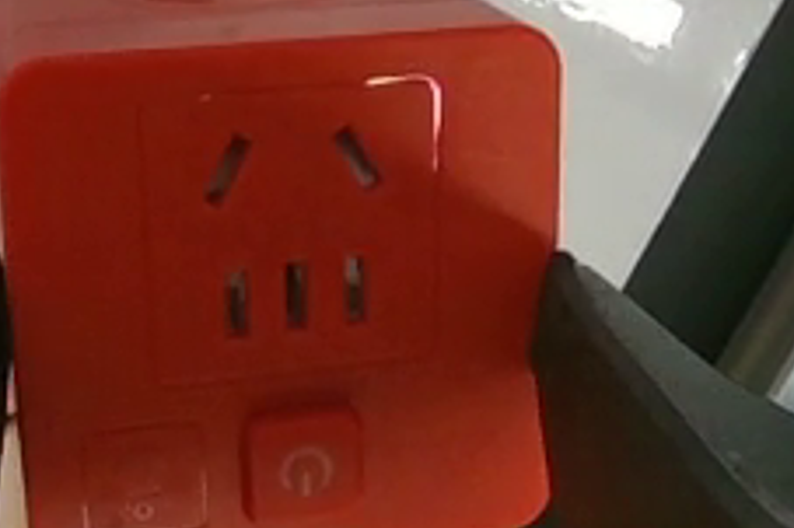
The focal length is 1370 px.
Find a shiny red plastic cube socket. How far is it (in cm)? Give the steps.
Position in the image: (281, 173)
Endpoints: (11, 290), (551, 246)
Apparent size = sqrt((551 - 11)^2 + (290 - 246)^2) = 542 px
Real size: about 5.7 cm
Depth = focal length * real size / apparent size = 1370 * 5.7 / 542 = 14.4 cm
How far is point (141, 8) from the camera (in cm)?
16.1
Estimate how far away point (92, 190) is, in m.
0.137
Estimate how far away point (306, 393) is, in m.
0.145
